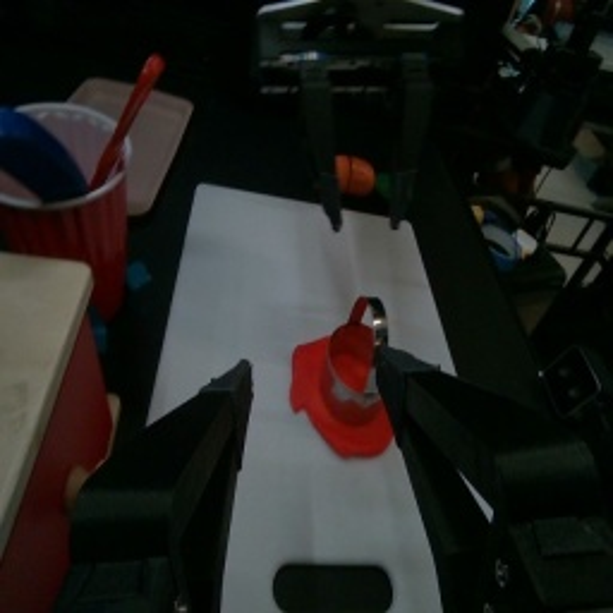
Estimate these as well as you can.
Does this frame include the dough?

yep

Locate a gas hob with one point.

There isn't a gas hob in this view.

